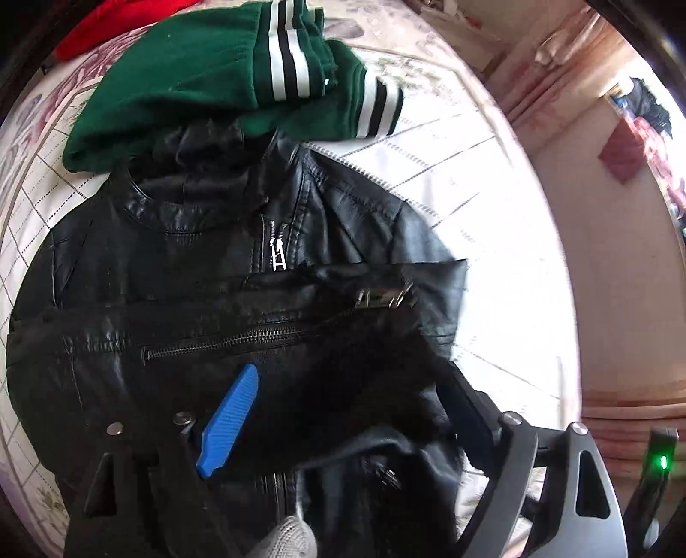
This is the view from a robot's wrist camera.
What's the depth of the spot at pixel (440,251) in this frame?
Somewhere near 19.5cm.
Distance of the spot at pixel (495,266) relative to the spot at pixel (440,251)?
approx 7.0cm
Taking the spot at pixel (160,352) as the reference, how far behind it is the spot at pixel (495,266) in depth?
It's 8.0cm deeper.
How far is the spot at pixel (289,253) from where the picture was taken?
Its depth is about 16.7cm.
I need to know which of the spot at pixel (317,495) and the spot at pixel (494,347) is farther from the camera.
That would be the spot at pixel (494,347).
What is the distance between the camera and the spot at pixel (461,79)?
Maybe 32.2cm.
Estimate the true distance between the spot at pixel (289,253) and the spot at pixel (317,495).
About 16.5cm.
